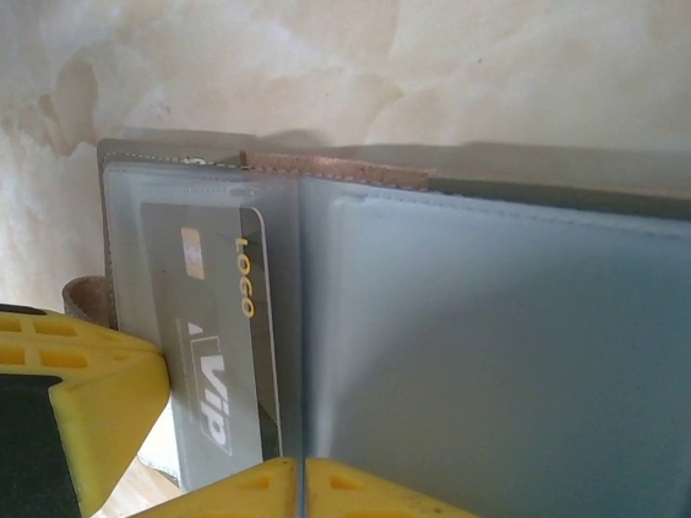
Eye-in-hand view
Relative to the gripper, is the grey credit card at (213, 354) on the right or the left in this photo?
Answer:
Left.
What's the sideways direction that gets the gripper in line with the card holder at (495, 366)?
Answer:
Right.
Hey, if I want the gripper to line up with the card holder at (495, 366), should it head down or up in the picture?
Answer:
Up.
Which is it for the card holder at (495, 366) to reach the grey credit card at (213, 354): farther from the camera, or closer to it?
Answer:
Farther.
